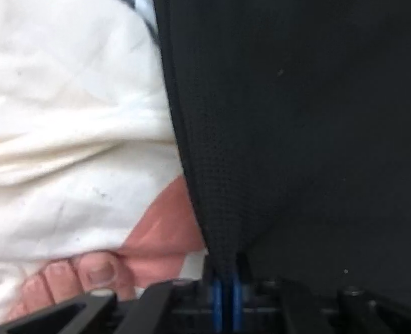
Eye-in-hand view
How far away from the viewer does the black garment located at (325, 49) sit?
around 0.205 m
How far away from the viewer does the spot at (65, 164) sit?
around 0.158 m
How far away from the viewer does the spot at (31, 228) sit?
around 0.155 m
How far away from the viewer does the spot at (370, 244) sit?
around 0.225 m
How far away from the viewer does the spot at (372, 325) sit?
around 0.072 m
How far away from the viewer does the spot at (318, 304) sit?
around 0.092 m
